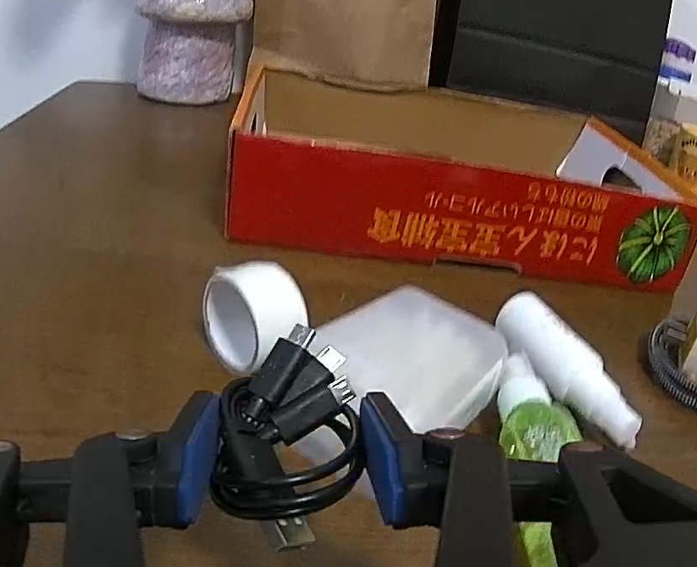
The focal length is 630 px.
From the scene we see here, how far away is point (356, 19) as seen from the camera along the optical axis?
652 millimetres

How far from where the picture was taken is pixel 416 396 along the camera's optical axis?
21.8 cm

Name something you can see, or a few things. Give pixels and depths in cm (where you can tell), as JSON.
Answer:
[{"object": "white tape roll", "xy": [249, 313], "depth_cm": 26.6}, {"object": "coiled black cable", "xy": [283, 436]}]

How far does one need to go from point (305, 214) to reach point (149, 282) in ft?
0.335

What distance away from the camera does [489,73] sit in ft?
2.119

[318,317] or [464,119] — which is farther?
[464,119]

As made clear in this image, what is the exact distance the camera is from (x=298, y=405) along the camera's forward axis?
0.495 ft

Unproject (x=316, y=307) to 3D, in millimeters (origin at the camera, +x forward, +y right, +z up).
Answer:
(334, -17, -13)

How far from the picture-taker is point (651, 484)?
0.086 m

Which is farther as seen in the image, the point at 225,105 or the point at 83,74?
the point at 83,74

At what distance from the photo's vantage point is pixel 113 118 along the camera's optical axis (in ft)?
1.884

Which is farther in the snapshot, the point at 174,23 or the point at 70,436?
the point at 174,23

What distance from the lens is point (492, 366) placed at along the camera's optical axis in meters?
0.248

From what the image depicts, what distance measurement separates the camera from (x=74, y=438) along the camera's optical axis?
0.222 metres

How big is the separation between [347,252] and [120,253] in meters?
0.137

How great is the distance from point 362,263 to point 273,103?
0.798 feet

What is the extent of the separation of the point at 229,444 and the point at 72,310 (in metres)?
0.190

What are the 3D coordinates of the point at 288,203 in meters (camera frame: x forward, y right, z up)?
(0.371, -0.035, 0.047)
